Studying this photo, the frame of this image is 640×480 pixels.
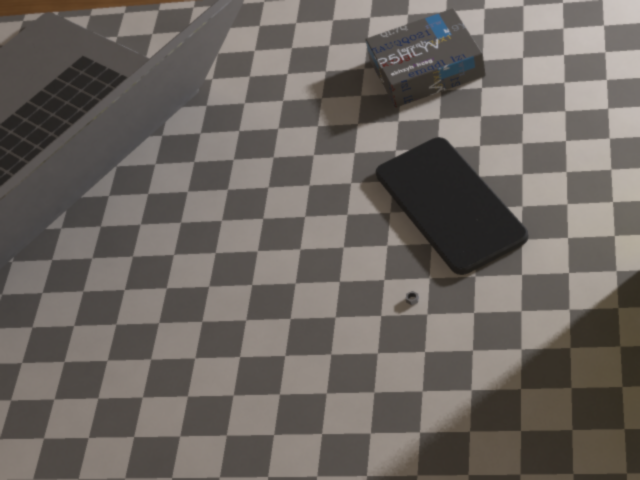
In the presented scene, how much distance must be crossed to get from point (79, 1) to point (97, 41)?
152.0cm

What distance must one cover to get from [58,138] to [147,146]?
245 mm

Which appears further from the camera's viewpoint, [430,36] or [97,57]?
[97,57]

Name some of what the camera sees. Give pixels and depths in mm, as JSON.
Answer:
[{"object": "phone", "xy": [451, 205], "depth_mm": 1168}]

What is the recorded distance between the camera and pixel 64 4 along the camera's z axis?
286.4 centimetres

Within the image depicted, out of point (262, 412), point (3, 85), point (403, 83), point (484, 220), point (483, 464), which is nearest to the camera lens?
point (483, 464)

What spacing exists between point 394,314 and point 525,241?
0.405 ft

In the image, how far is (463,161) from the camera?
3.933ft

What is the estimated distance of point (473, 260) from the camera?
1.124 m

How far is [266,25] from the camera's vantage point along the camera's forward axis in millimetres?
1382

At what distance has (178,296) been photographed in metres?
1.166

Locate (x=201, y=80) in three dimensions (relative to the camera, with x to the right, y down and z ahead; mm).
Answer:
(-110, -149, 1306)

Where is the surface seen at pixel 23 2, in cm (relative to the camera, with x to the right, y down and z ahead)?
(-61.2, -49.0, 289.4)

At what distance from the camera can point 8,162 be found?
1.296 m

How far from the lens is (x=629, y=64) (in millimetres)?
1253

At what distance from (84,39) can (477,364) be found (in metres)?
0.569

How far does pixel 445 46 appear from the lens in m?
1.271
